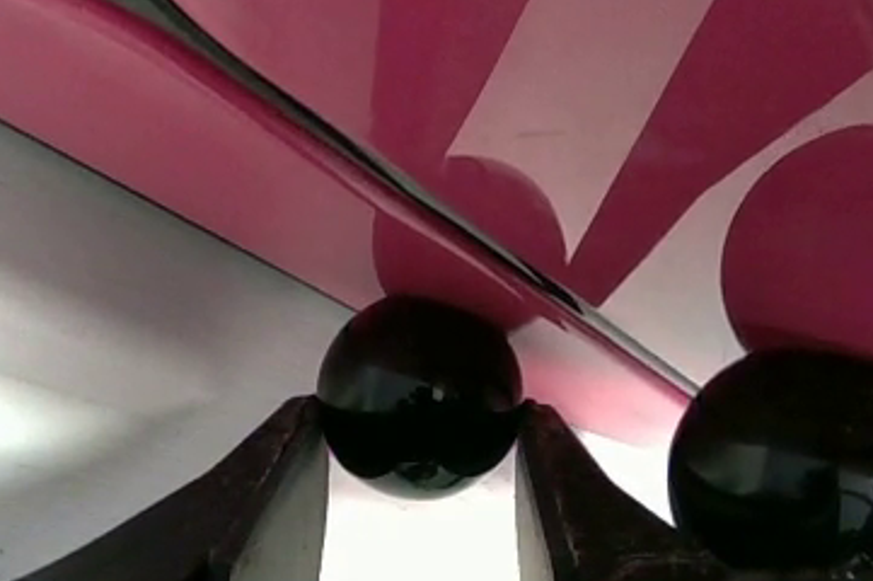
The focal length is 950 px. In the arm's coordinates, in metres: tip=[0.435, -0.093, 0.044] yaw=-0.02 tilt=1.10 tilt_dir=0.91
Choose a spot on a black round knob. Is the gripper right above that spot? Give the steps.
Black round knob: at (816, 458)
Spot straight below the gripper: (421, 423)
Error right in the picture ≈ -0.011 m, after correcting for the viewing angle (in raw pixels, the point is right of the landing spot)
Error up in the picture ≈ 0.007 m, after correcting for the viewing angle (in raw pixels, the point is below the landing spot)
Picture right, in the arm's axes = (cos(yaw), sin(yaw)) = (cos(-0.02), sin(-0.02)) = (1.000, -0.020)
Picture up, in the arm's axes = (-sin(yaw), cos(yaw)) = (0.020, 1.000)
Move = error right * picture right + error up * picture up = -0.011 * (1.000, -0.020) + 0.007 * (0.020, 1.000) = (-0.011, 0.007) m
New position = tip + move = (0.435, -0.093) + (-0.011, 0.007) = (0.424, -0.086) m
Distance to move = sqrt((-0.011)^2 + 0.007^2) = 0.013 m
Lined up (within 0.02 m)? 0.013 < 0.02, so yes
